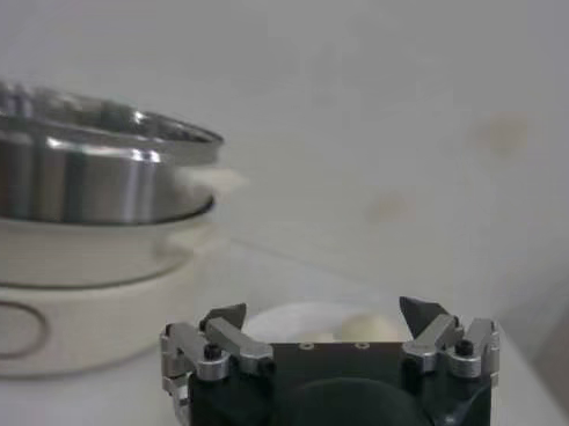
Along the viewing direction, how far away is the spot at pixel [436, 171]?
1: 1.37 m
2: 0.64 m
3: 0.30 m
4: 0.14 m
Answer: 2: 0.64 m
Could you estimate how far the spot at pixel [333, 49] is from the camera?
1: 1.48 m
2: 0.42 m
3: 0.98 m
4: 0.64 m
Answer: 4: 0.64 m
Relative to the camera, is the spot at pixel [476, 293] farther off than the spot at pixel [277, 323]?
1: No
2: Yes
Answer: 2: Yes
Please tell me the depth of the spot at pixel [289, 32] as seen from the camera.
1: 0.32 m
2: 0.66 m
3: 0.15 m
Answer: 2: 0.66 m
